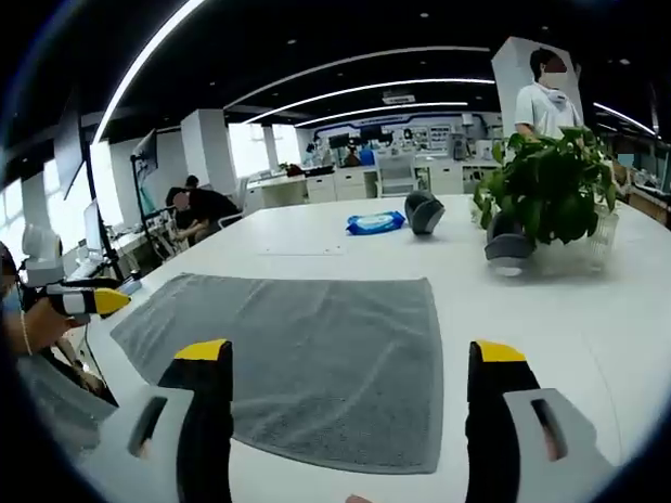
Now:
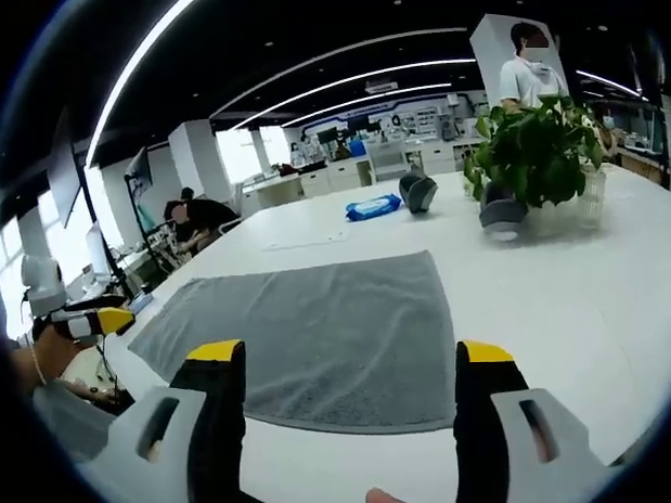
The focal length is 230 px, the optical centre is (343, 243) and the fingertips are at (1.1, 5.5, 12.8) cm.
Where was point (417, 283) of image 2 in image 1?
[412, 314]
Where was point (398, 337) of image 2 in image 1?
[385, 373]
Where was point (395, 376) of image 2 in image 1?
[376, 414]
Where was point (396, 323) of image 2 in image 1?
[385, 357]
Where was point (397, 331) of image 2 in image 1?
[385, 365]
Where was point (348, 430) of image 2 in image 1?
[320, 463]
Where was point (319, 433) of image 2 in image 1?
[290, 461]
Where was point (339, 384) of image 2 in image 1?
[317, 414]
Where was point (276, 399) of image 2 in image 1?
[249, 419]
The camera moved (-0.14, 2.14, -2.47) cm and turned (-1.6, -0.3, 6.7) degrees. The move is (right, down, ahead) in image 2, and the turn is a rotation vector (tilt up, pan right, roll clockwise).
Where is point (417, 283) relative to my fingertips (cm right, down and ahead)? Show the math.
In image 1: (412, 314)
Lens distortion: too large to triangulate
Estimated depth ≈ 36.1 cm
Right of the camera ≈ 12.3 cm
Down from the camera ≈ 6.7 cm
Offset = (right, down, depth) - fingertips = (12.3, 6.7, 36.1) - (1.1, 5.5, 12.8) = (11.2, 1.2, 23.3) cm
If I closed now, would that point be between the fingertips? no
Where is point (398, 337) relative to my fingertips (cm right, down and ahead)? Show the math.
In image 1: (385, 373)
Lens distortion: too large to triangulate
Estimated depth ≈ 27.1 cm
Right of the camera ≈ 7.1 cm
Down from the camera ≈ 12.1 cm
Offset = (right, down, depth) - fingertips = (7.1, 12.1, 27.1) - (1.1, 5.5, 12.8) = (6.0, 6.6, 14.3) cm
If I closed now, would that point be between the fingertips? no
